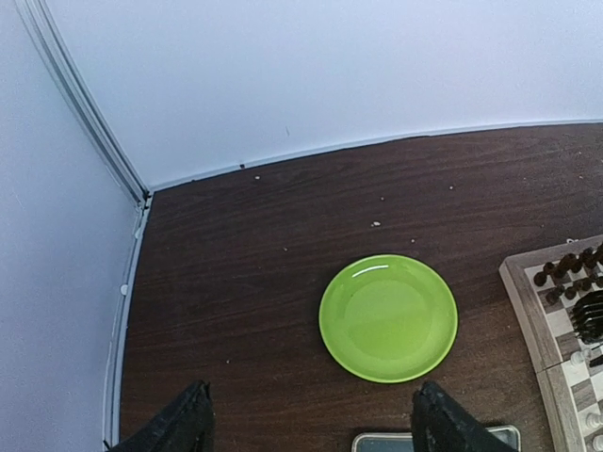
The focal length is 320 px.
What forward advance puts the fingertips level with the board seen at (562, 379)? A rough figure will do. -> 9 centimeters
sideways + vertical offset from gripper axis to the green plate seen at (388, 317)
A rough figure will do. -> right by 8 centimeters / down by 13 centimeters
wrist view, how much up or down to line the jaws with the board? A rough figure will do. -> down by 15 centimeters
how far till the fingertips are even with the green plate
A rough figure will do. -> 20 centimeters
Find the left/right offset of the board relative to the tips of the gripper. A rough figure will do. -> right by 26 centimeters
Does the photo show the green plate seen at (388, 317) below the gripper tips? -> no
